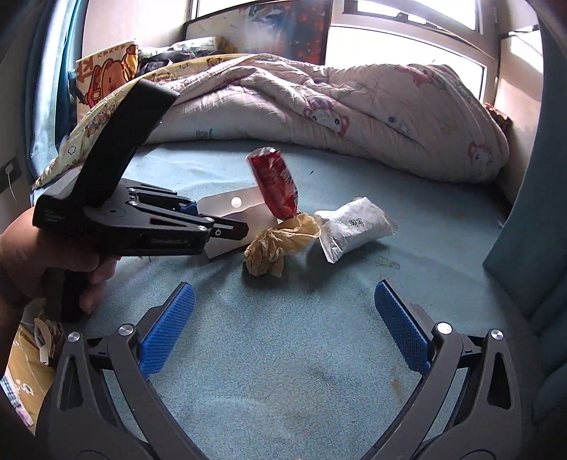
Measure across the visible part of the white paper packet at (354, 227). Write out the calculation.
Actual size ≈ 4.3 cm
Edge pixels: (344, 205), (363, 244)
Size in the image = √((363 − 344)² + (244 − 205)²) = 43 px
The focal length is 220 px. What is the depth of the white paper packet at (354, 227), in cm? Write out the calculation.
Distance from the camera = focal length × actual size / size in the image = 220 × 4.3 / 43 = 22.0 cm
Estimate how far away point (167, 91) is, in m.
0.096
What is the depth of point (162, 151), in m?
0.443
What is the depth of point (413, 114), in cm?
32.0
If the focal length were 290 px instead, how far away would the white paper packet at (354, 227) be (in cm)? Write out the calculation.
Distance from the camera = focal length × actual size / size in the image = 290 × 4.3 / 43 = 29.0 cm
